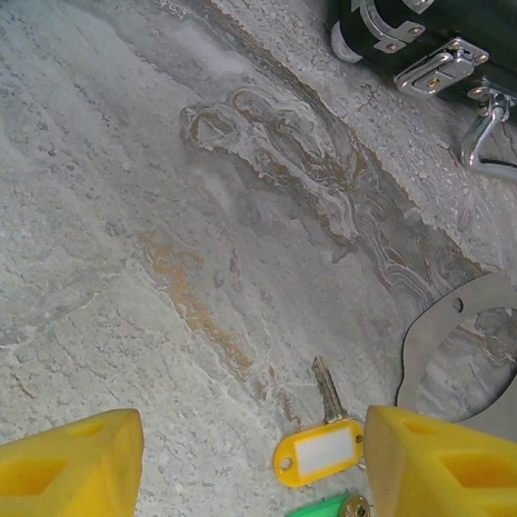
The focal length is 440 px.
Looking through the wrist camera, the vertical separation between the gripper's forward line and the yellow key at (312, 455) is 9 cm down.
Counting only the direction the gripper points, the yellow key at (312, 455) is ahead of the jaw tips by 7 cm.
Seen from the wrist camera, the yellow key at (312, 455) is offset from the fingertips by 3 cm to the right.
